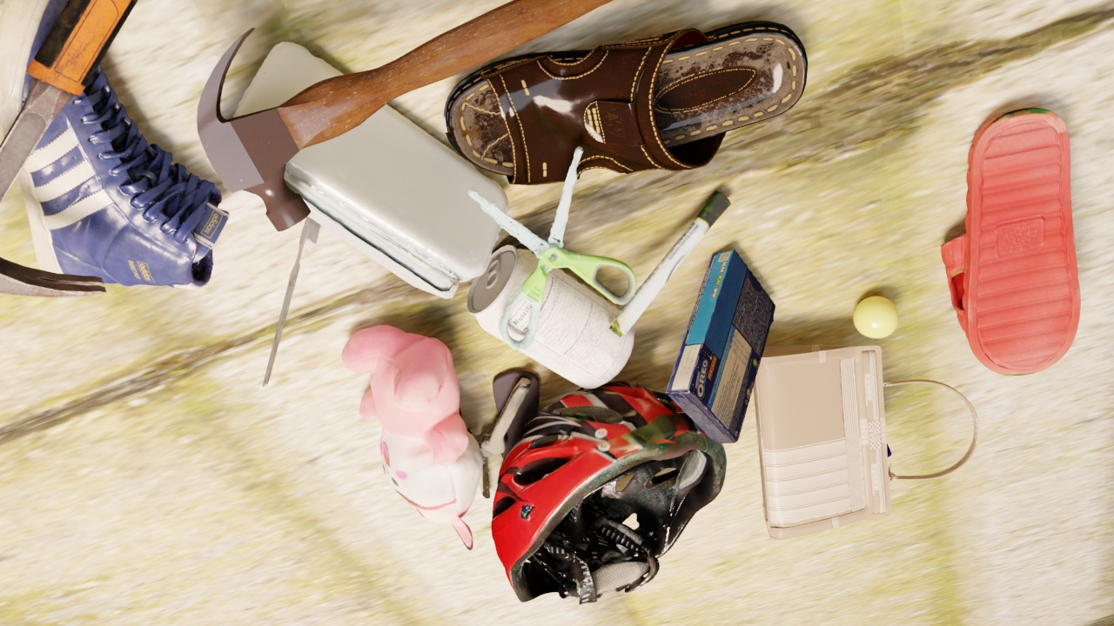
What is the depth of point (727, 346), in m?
0.67
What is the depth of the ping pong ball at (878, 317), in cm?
74.7
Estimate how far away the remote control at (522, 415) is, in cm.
80.7
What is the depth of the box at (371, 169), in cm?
61.1
